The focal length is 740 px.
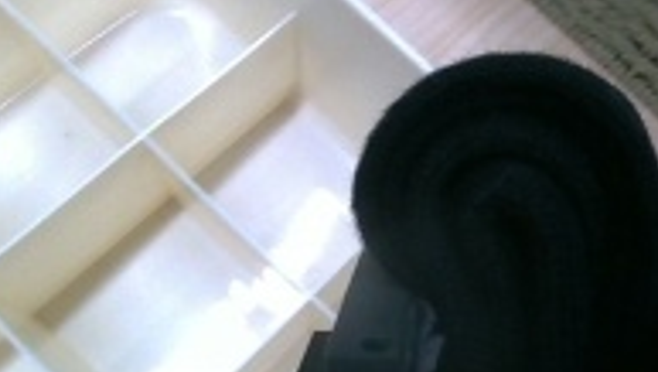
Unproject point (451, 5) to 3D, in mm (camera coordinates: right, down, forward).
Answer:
(48, -70, 288)

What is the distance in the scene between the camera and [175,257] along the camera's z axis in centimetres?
25.1

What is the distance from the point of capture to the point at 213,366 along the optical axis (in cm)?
24.0

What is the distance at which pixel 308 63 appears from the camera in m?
0.24

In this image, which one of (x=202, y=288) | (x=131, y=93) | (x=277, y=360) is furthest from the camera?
(x=131, y=93)

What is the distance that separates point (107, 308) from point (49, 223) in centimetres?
4.5

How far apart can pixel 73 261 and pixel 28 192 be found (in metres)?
0.03

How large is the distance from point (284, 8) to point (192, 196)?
7.0 centimetres

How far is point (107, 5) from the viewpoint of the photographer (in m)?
0.27

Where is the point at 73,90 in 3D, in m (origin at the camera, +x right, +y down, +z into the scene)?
(-0.082, -0.031, 0.265)

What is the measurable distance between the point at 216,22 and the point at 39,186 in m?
0.08

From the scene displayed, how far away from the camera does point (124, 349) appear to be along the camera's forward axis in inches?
9.50

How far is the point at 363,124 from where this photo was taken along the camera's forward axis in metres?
0.25

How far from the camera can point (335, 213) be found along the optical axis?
0.844 feet

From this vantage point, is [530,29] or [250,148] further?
[530,29]

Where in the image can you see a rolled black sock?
[513, 199]

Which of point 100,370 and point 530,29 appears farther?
point 530,29

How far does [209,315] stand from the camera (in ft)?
0.81
